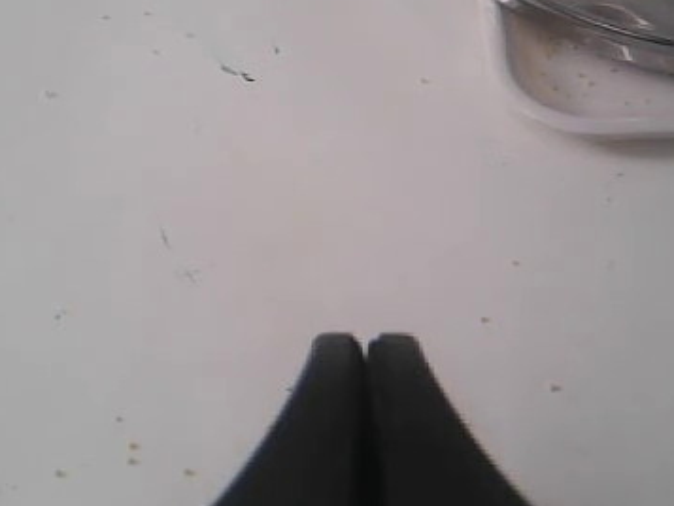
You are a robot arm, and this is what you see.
Operator: Check if the surface at (437, 427) is closer to camera than the surface at (42, 250).
Robot: yes
Operator: Check if the surface at (480, 308) is closer to camera than the surface at (325, 367).
Robot: no
Operator: Check if the surface at (618, 387) is closer to camera than the surface at (289, 144).
Robot: yes
Operator: distance from camera to the surface at (421, 16), in millimeters? Number only.
Robot: 327
